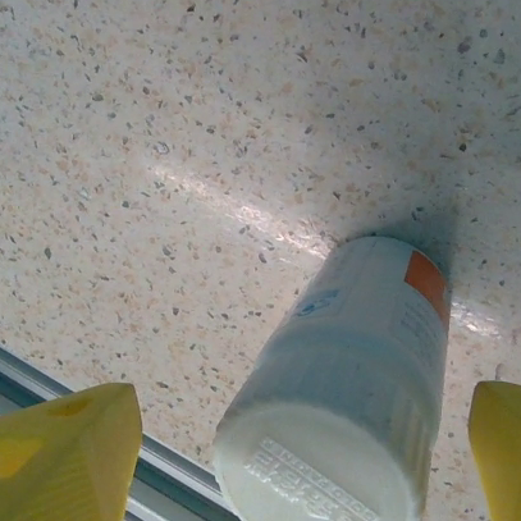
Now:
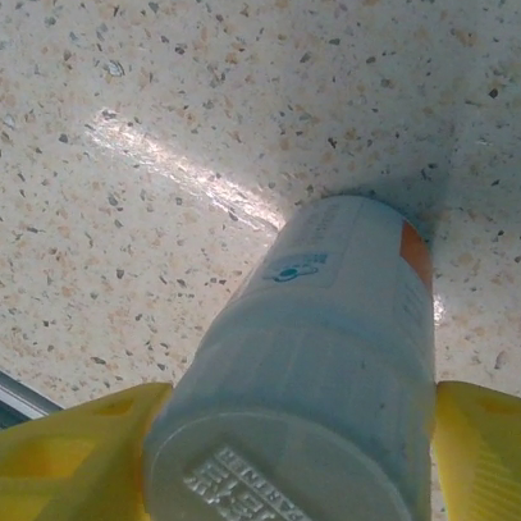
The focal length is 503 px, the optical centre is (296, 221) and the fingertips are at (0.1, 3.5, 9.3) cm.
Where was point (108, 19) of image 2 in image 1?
[154, 111]
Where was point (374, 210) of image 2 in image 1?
[384, 248]
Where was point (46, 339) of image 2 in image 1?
[119, 369]
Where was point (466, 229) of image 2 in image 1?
[455, 260]
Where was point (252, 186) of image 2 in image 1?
[275, 234]
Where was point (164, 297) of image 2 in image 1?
[212, 329]
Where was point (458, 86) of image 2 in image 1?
[433, 143]
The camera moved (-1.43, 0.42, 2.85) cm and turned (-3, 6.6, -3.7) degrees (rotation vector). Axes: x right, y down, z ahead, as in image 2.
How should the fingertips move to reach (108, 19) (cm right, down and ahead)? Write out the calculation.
Same point in image 1: (154, 111)
Lens distortion: small
Without the rotation = (154, 111) rotated by (3, -6.6, 3.7) degrees = (95, 67)
Parallax in y = 67 - 19 = 48 px
Pixels from centre = 67 - 221 = -154 px
Depth = (focal length · move down - pixels from centre · move ahead) / parallax = (503 · 0.42 - (-154) · 2.85) / 48 = (211.26 - (-438.9)) / 48 = 650.16 / 48 = 13.5 cm
Right of the camera = (x - centre x) · depth / focal length = (108 - 296) · 13.5 / 503 = -5.0 cm
Down from the camera = (y - centre y) · depth / focal length = (19 - 221) · 13.5 / 503 = -5.4 cm
From the fingertips = (right, down, depth) - fingertips = (-5.0, -5.4, 13.5) - (0.1, 3.5, 9.3) = (-5.1, -8.9, 4.2) cm
Would the fingertips close on that exact spot? no
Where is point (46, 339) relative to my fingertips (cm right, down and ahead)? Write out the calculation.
Same point in image 1: (119, 369)
Lens distortion: small
Without the rotation = (119, 369) rotated by (3, -6.6, 3.7) degrees = (45, 333)
Parallax in y = 333 - 339 = -6 px, too small to triangulate
Depth by eye ≈ 17.8 cm
Right of the camera = (x - centre x) · depth / focal length = (46 - 296) · 17.8 / 503 = -8.8 cm
Down from the camera = (y - centre y) · depth / focal length = (339 - 221) · 17.8 / 503 = 4.2 cm
From the fingertips = (right, down, depth) - fingertips = (-8.8, 4.2, 17.8) - (0.1, 3.5, 9.3) = (-8.9, 0.7, 8.5) cm
Would the fingertips close on that exact spot? no
